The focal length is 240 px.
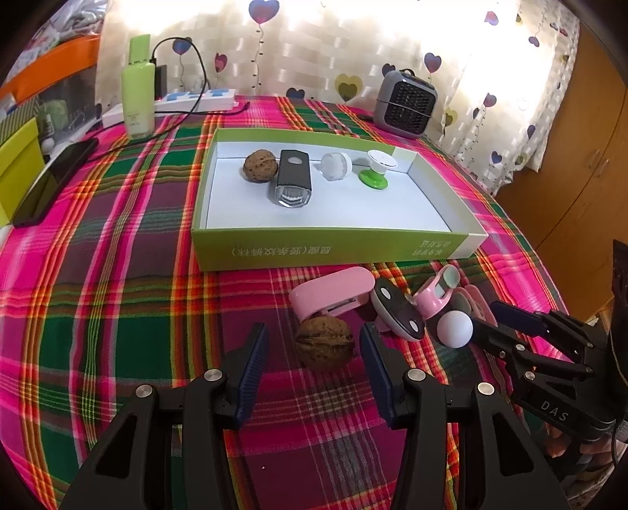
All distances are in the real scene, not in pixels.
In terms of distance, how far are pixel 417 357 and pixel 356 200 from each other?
148 millimetres

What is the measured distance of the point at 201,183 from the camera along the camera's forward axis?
140mm

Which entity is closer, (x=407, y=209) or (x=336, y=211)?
(x=336, y=211)

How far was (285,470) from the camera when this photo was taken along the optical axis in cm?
8.4

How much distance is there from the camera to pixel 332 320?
0.380 feet

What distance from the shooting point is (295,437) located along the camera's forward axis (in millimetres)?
95

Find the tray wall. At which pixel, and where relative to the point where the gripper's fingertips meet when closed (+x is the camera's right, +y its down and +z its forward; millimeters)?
(330,251), offset (11, -44, 19)

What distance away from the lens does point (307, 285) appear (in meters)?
0.128

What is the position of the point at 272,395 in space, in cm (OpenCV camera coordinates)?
(-2.0, 6.4, 10.7)

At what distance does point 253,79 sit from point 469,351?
592 millimetres

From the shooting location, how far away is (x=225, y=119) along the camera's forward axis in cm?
29.3

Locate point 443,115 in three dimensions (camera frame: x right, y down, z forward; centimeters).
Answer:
(35.9, -42.0, 50.1)

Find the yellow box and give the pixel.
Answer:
[20,165]

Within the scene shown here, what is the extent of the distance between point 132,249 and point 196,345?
0.290 ft

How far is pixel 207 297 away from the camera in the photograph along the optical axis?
5.11 inches

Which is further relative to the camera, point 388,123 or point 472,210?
point 388,123

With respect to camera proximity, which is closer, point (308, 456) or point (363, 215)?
point (308, 456)

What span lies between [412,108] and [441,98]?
0.248m

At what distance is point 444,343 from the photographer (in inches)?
5.55
